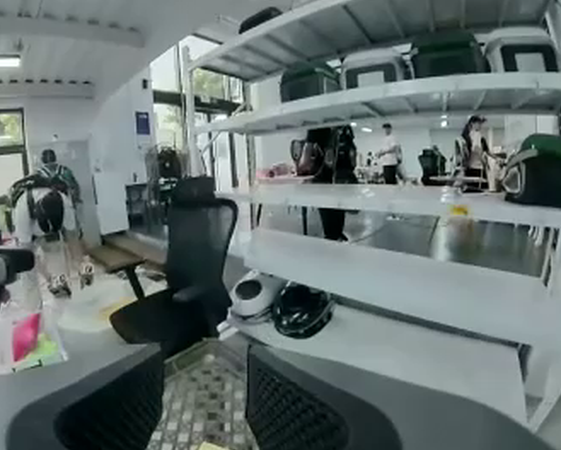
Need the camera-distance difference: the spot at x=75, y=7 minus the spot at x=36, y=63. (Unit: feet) approximately -1.9 ft
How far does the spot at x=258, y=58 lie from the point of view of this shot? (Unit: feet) approximately 4.6 ft
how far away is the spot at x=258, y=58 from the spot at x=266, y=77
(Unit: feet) approximately 1.2 ft
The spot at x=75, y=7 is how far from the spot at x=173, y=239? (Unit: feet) approximately 7.4 ft
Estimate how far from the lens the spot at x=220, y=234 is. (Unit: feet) approximately 4.2 ft
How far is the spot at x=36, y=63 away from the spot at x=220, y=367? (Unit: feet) approximately 12.7 ft
